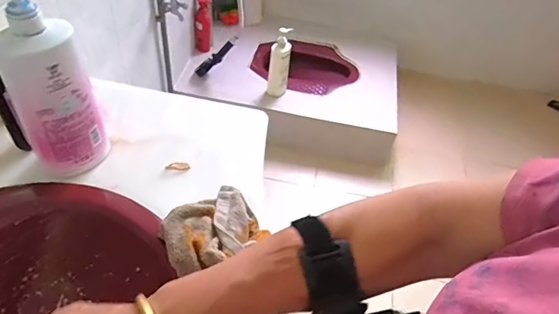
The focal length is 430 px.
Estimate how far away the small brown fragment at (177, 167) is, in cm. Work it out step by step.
Endpoints: (165, 166), (190, 167)
True size: about 3.7 cm
Apparent size = sqrt((190 - 165)^2 + (167 - 166)^2) = 25 px
Distance = focal length * true size / apparent size = 430 * 3.7 / 25 = 63.6 cm
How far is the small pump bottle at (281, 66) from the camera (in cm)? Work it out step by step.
Endpoints: (283, 27), (275, 97)
True size: about 26.9 cm
Apparent size = sqrt((283 - 275)^2 + (97 - 27)^2) = 70 px
Distance = focal length * true size / apparent size = 430 * 26.9 / 70 = 165.2 cm
